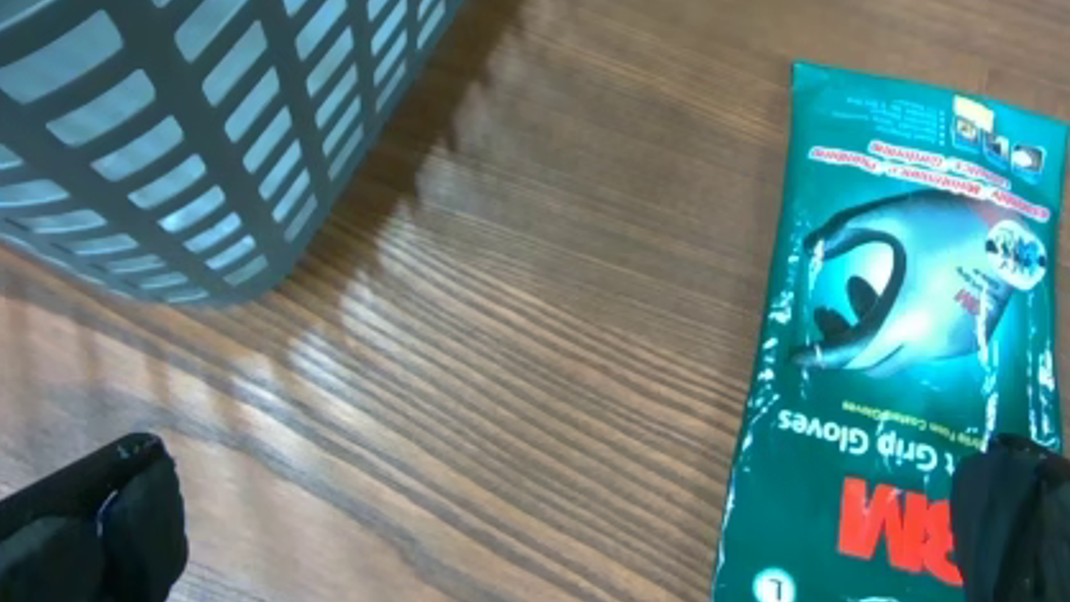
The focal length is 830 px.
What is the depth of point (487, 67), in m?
0.429
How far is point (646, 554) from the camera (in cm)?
33.1
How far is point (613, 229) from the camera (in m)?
0.393
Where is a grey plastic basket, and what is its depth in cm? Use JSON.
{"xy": [103, 29], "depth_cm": 16.9}
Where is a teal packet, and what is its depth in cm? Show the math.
Location: (904, 357)
Opposite edges: (759, 352), (1058, 399)
Size in pixels = √((1058 - 759)² + (399 - 352)²) = 303 px
Physical size ≈ 12.9 cm
Distance = focal length × physical size / size in pixels = 830 × 12.9 / 303 = 35.3 cm
